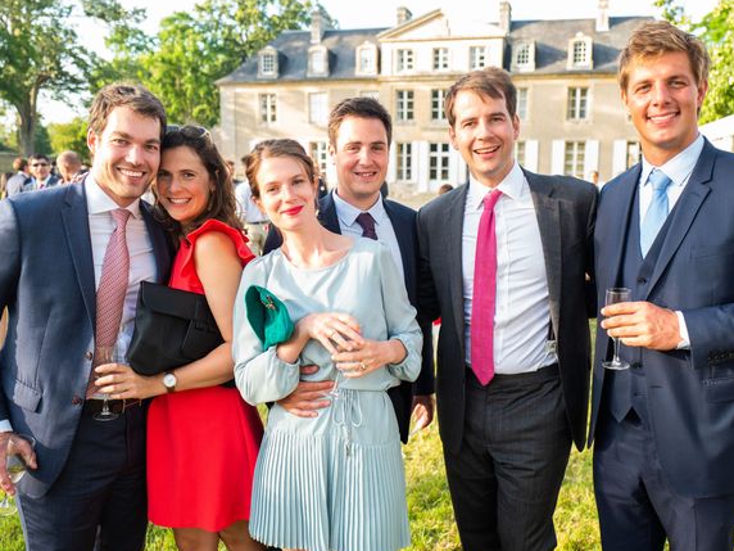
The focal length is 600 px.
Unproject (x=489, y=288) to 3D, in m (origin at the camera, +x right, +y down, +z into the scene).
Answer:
(0.59, 0.06, 2.86)

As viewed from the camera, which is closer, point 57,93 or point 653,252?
point 653,252

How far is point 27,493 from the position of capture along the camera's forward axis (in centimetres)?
245

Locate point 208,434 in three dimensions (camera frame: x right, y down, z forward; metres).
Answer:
(-0.70, 0.71, 2.66)

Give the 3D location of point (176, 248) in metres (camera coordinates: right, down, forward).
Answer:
(-0.91, -0.13, 2.86)

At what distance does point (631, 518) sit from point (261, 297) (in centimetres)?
187

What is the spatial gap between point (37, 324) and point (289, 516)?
127 cm

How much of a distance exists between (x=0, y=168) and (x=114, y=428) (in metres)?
42.3

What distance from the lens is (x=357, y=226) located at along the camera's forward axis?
10.6ft

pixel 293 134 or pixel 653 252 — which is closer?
pixel 653 252

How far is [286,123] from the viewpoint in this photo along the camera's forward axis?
1565 inches

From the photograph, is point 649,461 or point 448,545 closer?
point 649,461

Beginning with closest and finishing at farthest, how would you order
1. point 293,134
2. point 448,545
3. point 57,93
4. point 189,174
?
1. point 189,174
2. point 448,545
3. point 57,93
4. point 293,134

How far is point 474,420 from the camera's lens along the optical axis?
298 cm

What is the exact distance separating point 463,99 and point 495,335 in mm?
1168

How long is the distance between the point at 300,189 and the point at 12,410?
150cm

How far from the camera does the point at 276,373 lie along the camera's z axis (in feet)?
7.57

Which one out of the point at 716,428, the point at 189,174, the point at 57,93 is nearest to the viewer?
the point at 716,428

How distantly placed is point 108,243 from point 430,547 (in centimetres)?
280

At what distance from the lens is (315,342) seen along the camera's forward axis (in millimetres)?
2450

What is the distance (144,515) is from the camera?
9.24 feet

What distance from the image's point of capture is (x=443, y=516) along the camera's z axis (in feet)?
14.0

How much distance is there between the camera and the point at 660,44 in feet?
7.92
